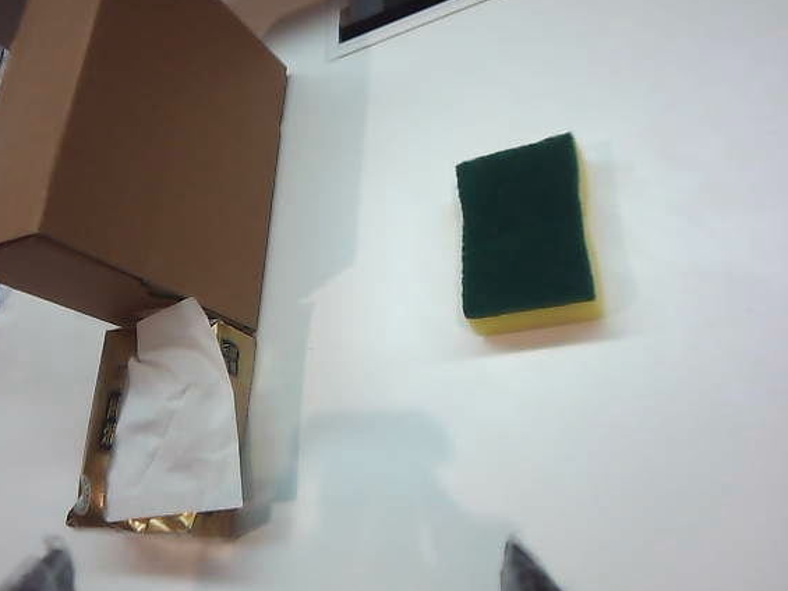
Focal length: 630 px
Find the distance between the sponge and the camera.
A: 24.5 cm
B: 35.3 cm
B: 35.3 cm
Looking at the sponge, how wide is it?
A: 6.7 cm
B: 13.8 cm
A: 6.7 cm
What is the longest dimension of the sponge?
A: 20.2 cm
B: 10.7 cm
B: 10.7 cm
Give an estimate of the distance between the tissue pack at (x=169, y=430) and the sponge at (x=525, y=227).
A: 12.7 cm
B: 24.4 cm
B: 24.4 cm
